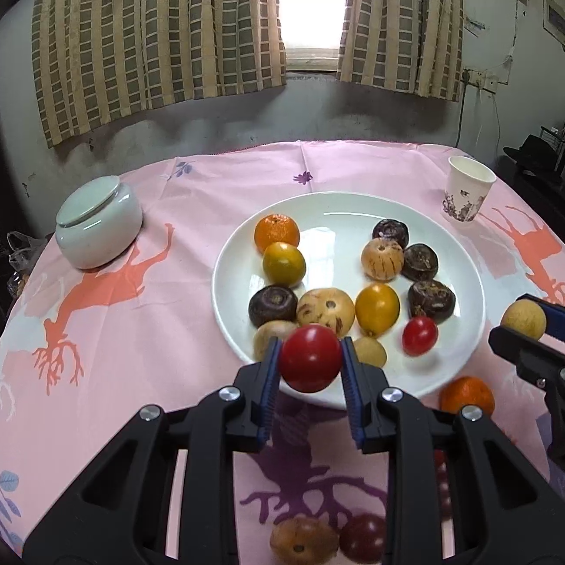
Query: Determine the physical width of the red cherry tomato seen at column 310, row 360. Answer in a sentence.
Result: I'd put it at 2.6 cm.
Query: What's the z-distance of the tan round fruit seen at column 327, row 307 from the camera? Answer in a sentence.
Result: Its depth is about 19.7 cm.
